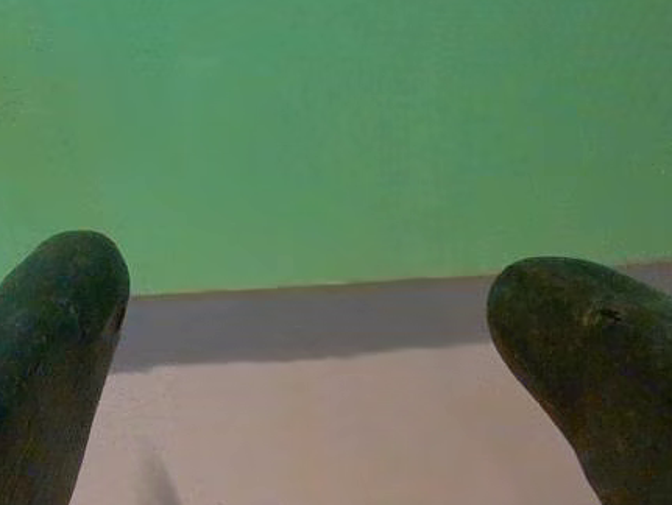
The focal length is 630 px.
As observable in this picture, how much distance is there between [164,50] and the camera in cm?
20.6

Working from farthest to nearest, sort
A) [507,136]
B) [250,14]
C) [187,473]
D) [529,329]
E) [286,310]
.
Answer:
[187,473]
[286,310]
[507,136]
[250,14]
[529,329]

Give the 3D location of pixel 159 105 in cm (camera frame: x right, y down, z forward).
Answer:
(-6.2, -5.2, 21.6)

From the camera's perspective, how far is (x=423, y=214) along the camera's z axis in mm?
254

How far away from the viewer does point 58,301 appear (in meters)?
0.074

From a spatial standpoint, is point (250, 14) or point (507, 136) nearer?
point (250, 14)

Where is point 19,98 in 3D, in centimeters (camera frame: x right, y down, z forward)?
(-11.0, -5.3, 20.9)

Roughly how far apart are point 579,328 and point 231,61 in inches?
6.34

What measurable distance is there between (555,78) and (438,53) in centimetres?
4.3

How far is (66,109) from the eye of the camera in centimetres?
21.3

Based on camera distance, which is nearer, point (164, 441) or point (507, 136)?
point (507, 136)

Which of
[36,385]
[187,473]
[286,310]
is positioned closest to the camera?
[36,385]

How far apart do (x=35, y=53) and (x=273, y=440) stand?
0.744ft

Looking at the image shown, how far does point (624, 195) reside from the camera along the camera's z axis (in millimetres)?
259

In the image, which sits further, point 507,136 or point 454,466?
point 454,466

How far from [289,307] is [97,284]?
0.203 m

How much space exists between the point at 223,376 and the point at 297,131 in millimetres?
138

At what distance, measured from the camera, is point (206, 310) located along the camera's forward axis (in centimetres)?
28.2

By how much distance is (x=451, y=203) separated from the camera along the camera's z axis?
9.94 inches

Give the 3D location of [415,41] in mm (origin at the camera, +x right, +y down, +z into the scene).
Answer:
(26, -71, 215)

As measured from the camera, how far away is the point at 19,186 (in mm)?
227

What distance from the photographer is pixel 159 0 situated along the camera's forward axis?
0.197 m

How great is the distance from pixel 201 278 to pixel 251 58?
9.4 centimetres
